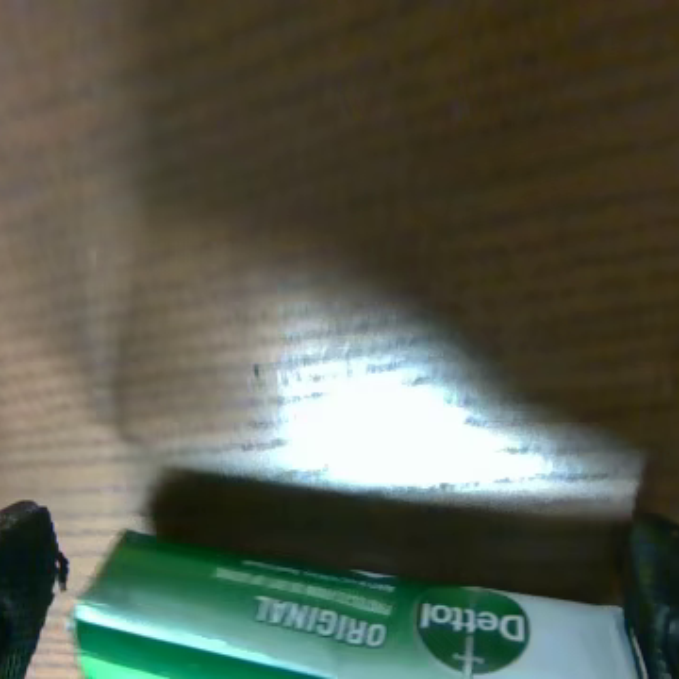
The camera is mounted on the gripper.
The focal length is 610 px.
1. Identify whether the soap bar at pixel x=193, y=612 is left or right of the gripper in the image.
left
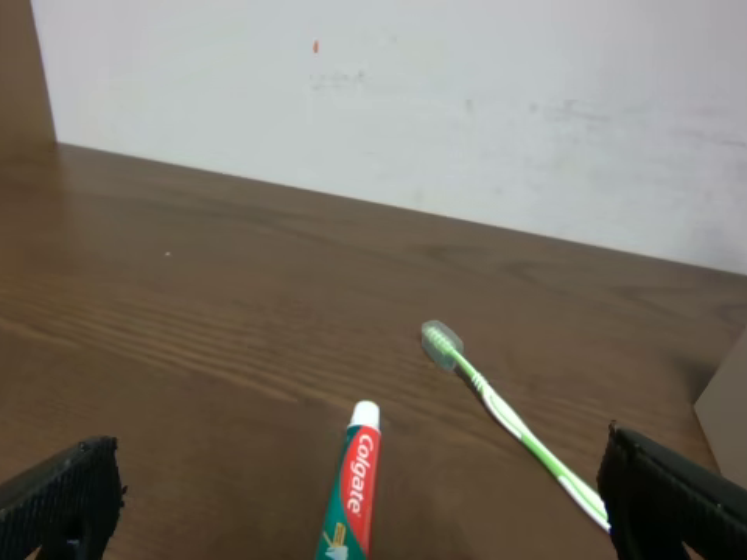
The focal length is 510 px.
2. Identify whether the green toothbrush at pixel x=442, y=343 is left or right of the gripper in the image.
right
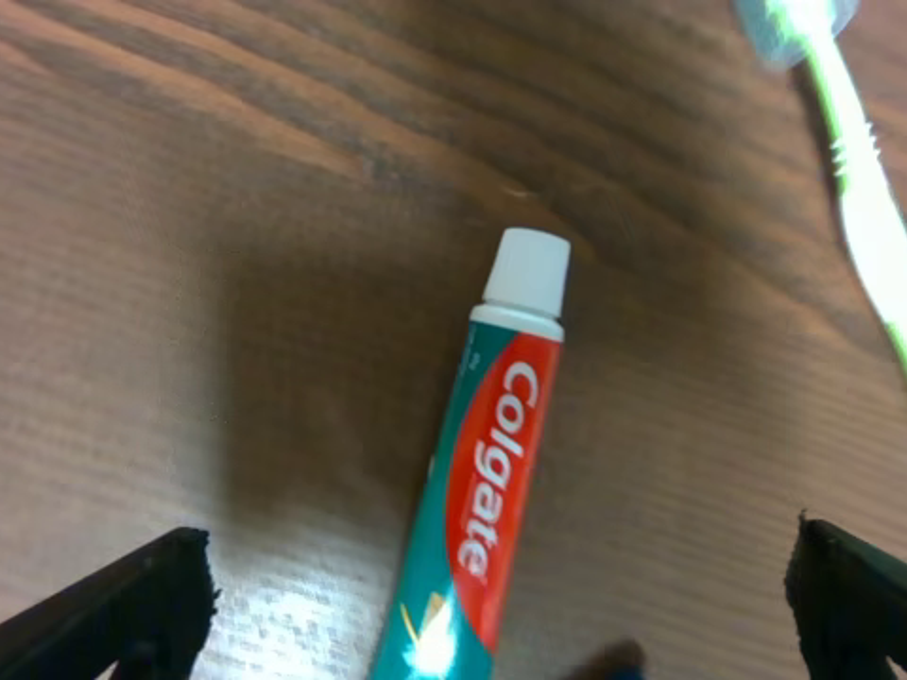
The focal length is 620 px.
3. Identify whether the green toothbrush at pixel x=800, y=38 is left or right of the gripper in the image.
right
